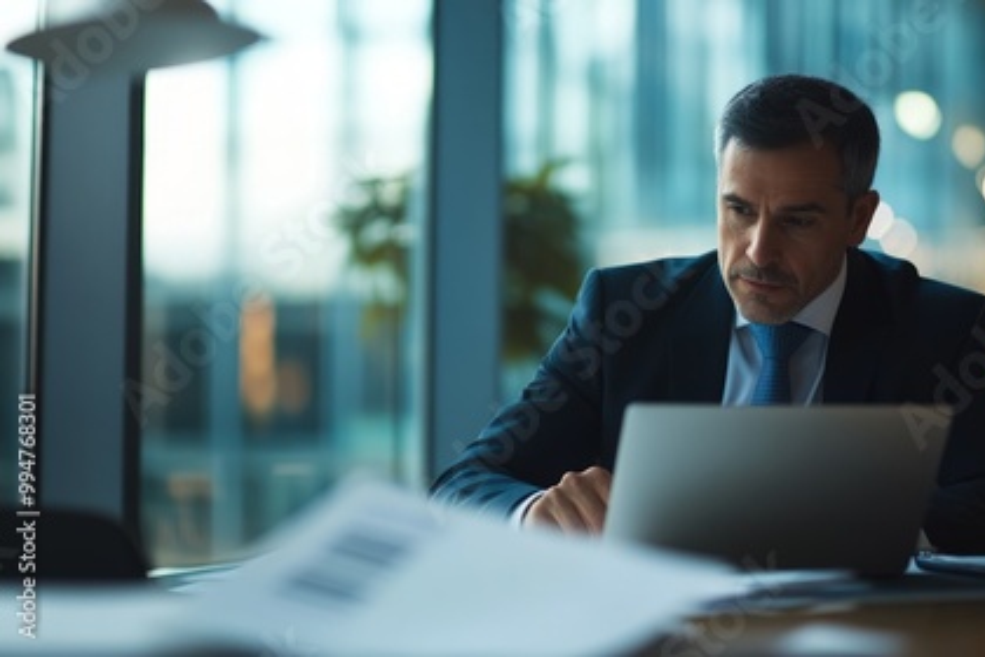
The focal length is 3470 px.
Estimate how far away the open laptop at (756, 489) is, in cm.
271.9
